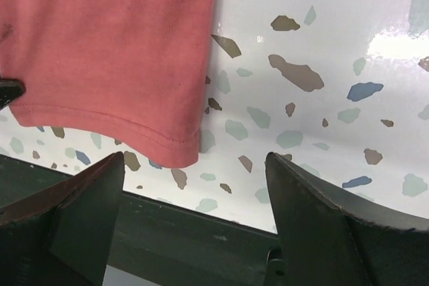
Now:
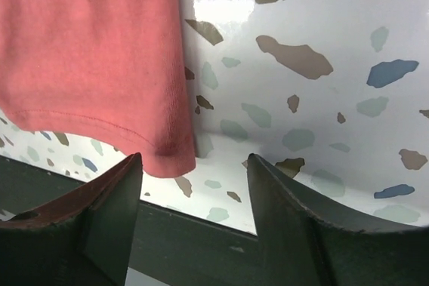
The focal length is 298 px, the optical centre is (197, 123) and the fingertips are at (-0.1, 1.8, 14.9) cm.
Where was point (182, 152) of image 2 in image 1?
[191, 146]
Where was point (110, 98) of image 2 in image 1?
[128, 96]
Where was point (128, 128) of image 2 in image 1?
[140, 123]
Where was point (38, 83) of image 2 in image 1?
[55, 77]
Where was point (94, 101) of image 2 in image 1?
[110, 98]
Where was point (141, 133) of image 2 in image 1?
[155, 128]
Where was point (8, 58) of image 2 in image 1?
[32, 51]
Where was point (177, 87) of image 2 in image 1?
[199, 89]
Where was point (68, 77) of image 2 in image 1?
[87, 74]
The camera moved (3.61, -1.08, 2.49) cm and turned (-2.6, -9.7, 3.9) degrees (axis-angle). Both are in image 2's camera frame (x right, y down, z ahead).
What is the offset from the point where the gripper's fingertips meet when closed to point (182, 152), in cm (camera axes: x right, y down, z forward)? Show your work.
Match in image 1: (191, 146)
Lens distortion: small
With the camera's turn undone = (191, 146) rotated by (2.6, 9.7, -3.9) degrees = (243, 131)
Parallax in x = 243 − 182 = 61 px
Pixels from centre = 243 − 197 = 46 px
Depth = (focal length × move right − pixels from centre × move ahead) ÷ parallax = (298 × 3.61 − 46 × 2.49) ÷ 61 = (1075.78 − 114.54) ÷ 61 = 961.24 ÷ 61 = 15.8 cm
Right of the camera = (x − centre x) × depth ÷ focal length = (182 − 197) × 15.8 ÷ 298 = -0.8 cm
Down from the camera = (y − centre y) × depth ÷ focal length = (152 − 123) × 15.8 ÷ 298 = 1.5 cm
From the fingertips = (right, down, depth) − fingertips = (-0.8, 1.5, 15.8) − (-0.1, 1.8, 14.9) = (-0.7, -0.3, 0.9) cm
Between the fingers? maybe
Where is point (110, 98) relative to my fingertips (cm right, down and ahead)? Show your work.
Match in image 1: (128, 96)
Lens distortion: small
With the camera's turn undone = (128, 96) rotated by (2.6, 9.7, -3.9) degrees = (177, 86)
Parallax in x = 177 − 110 = 67 px
Pixels from centre = 177 − 197 = -20 px
Depth = (focal length × move right − pixels from centre × move ahead) ÷ parallax = (298 × 3.61 − (-20) × 2.49) ÷ 67 = (1075.78 − (-49.8)) ÷ 67 = 1125.58 ÷ 67 = 16.8 cm
Right of the camera = (x − centre x) × depth ÷ focal length = (110 − 197) × 16.8 ÷ 298 = -4.9 cm
Down from the camera = (y − centre y) × depth ÷ focal length = (98 − 123) × 16.8 ÷ 298 = -1.4 cm
From the fingertips = (right, down, depth) − fingertips = (-4.9, -1.4, 16.8) − (-0.1, 1.8, 14.9) = (-4.8, -3.2, 1.9) cm
Between the fingers? no
